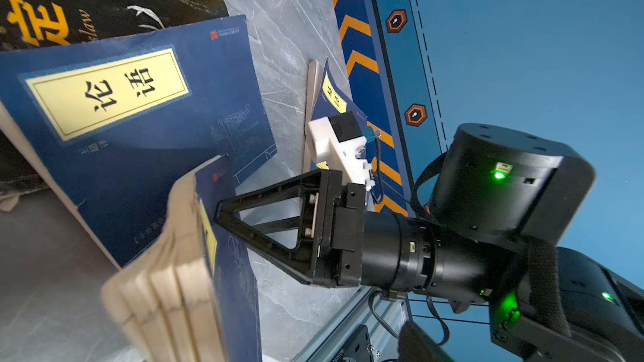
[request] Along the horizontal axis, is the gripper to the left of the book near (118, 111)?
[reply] no
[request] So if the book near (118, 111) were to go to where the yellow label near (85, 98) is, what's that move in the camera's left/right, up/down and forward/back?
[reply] 0.4 inches left, 0.1 inches up, 0.5 inches back
